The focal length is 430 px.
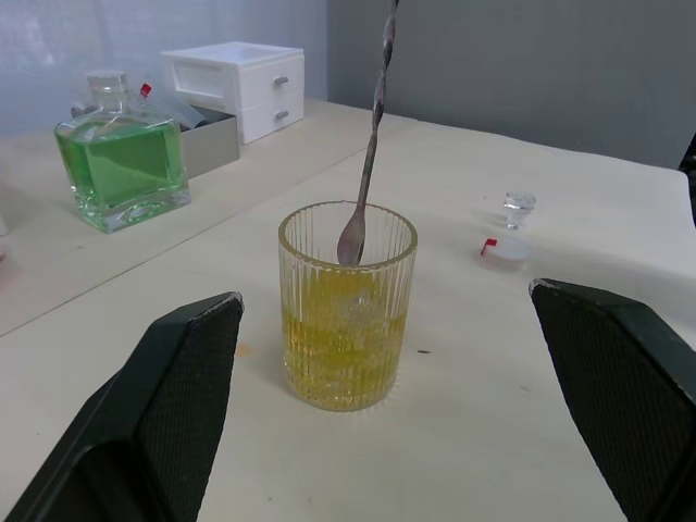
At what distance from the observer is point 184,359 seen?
0.069 m

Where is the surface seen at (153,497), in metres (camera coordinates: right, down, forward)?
(-0.028, 0.034, 0.060)

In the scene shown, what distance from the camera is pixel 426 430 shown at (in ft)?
0.750

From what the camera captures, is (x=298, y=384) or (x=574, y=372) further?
(x=298, y=384)

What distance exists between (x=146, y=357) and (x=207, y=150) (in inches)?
18.65

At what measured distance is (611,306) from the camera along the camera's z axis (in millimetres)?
76

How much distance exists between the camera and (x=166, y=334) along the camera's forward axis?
0.072 metres

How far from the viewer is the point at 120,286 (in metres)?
0.325

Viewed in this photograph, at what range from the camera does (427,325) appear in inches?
11.74

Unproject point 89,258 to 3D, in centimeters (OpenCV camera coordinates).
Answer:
(-21.6, -0.2, 35.7)

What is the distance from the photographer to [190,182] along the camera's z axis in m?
0.490

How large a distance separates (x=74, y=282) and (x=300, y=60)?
471 mm

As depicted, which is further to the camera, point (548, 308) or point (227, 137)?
point (227, 137)

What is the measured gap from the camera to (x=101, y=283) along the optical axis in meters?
0.328

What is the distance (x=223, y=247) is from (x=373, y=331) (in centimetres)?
21.4

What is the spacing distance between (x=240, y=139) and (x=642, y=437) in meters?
0.597

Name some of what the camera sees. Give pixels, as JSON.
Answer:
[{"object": "small clear stopper", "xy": [519, 208]}]

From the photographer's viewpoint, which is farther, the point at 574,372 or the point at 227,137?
the point at 227,137
